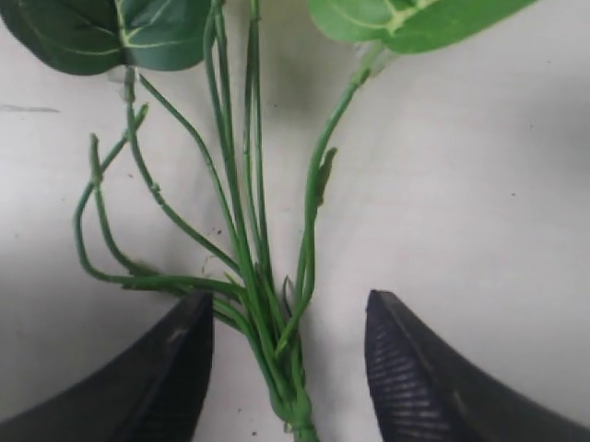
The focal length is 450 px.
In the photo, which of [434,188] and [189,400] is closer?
[189,400]

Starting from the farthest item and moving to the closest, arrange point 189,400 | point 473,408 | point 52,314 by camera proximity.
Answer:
point 52,314 → point 189,400 → point 473,408

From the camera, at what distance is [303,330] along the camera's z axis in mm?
200

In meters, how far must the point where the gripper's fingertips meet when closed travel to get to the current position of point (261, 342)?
0.068

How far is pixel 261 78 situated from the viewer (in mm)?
220

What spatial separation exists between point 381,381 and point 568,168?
17.6 centimetres

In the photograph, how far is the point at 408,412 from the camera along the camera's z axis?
0.085 metres

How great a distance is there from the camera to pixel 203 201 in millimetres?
206

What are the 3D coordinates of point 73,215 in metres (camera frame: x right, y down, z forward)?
(-0.096, 0.005, 0.200)

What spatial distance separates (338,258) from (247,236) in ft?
0.140

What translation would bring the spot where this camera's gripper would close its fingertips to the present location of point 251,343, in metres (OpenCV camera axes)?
(-0.017, 0.025, 0.065)

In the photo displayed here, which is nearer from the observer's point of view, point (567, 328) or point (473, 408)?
point (473, 408)

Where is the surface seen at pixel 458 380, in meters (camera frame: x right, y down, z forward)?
(0.028, 0.030, 0.076)

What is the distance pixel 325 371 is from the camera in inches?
7.76

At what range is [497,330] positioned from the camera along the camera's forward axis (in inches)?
8.16

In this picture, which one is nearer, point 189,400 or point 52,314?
point 189,400

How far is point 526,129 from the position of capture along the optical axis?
22.6 centimetres

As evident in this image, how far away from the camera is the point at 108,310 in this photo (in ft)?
0.637

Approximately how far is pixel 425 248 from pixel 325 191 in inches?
2.09

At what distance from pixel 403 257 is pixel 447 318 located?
33mm

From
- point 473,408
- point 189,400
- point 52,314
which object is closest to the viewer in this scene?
point 473,408

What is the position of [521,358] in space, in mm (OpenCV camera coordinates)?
(102, 70, 206)

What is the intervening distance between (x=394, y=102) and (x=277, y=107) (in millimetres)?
57

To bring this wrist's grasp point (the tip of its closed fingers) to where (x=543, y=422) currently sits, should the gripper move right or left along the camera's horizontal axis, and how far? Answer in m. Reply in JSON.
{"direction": "right", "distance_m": 0.035}

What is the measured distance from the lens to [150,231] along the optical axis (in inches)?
7.94

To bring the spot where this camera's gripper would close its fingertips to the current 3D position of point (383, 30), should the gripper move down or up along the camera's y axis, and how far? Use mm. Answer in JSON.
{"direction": "up", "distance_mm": 76}
